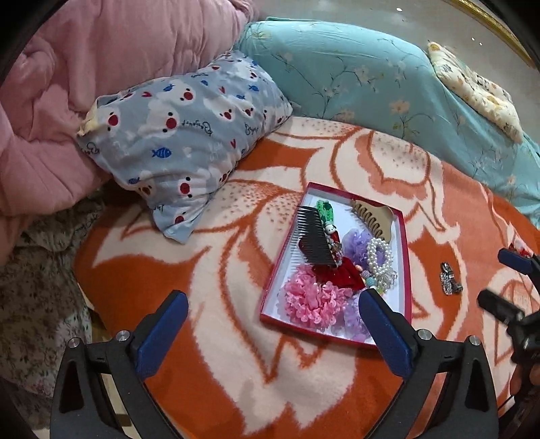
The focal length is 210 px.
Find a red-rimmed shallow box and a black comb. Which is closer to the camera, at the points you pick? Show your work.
Red-rimmed shallow box: pixel (398, 296), depth ≈ 31.2 cm
Black comb: pixel (308, 232), depth ≈ 35.5 cm
Compare the depths: 31.2 < 35.5
Closer to the camera: red-rimmed shallow box
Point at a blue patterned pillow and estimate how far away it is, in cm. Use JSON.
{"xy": [171, 139], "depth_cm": 32.2}
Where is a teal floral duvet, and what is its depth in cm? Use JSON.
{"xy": [349, 73], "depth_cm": 49.2}
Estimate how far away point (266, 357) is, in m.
0.253
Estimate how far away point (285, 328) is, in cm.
27.2
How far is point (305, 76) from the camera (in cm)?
55.2
